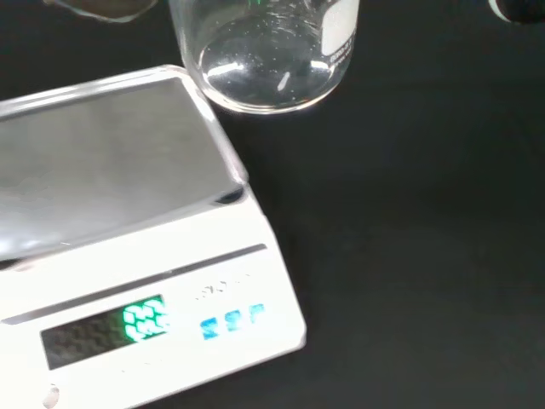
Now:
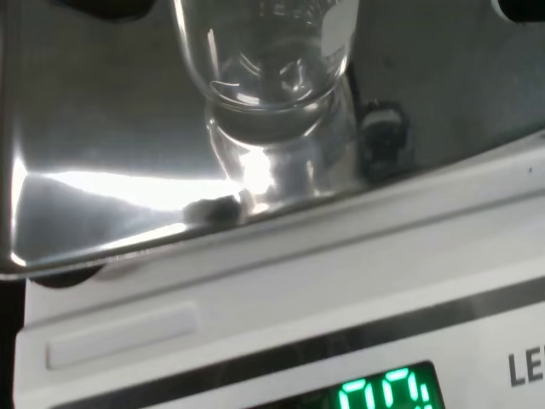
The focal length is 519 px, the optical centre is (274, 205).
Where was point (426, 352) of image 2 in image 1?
[159, 289]
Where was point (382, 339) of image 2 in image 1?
[141, 285]
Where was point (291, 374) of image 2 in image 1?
[101, 301]
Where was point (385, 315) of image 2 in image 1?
[143, 275]
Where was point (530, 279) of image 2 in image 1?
[203, 258]
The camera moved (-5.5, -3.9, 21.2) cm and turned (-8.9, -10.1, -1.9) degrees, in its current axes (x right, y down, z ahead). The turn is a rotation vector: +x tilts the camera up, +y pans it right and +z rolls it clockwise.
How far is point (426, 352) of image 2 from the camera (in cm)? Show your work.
Same point in image 1: (159, 289)
Lens distortion: small
With the camera's turn undone = (159, 289) rotated by (8.9, 10.1, 1.9) degrees = (252, 204)
Parallax in x = 252 − 426 = -174 px
Pixels from centre = 252 − 274 = -22 px
Depth = (focal length × move right − pixels from centre × move ahead) ÷ parallax = (519 × (-5.5) − (-22) × 21.2) ÷ (-174) = (-2854.5 − (-466.4)) ÷ (-174) = -2388.1 ÷ (-174) = 13.7 cm
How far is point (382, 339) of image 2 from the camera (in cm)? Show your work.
Same point in image 1: (141, 285)
Lens distortion: small
With the camera's turn undone = (141, 285) rotated by (8.9, 10.1, 1.9) degrees = (235, 200)
Parallax in x = 235 − 382 = -147 px
Pixels from centre = 235 − 274 = -39 px
Depth = (focal length × move right − pixels from centre × move ahead) ÷ parallax = (519 × (-5.5) − (-39) × 21.2) ÷ (-147) = (-2854.5 − (-826.8)) ÷ (-147) = -2027.7 ÷ (-147) = 13.8 cm
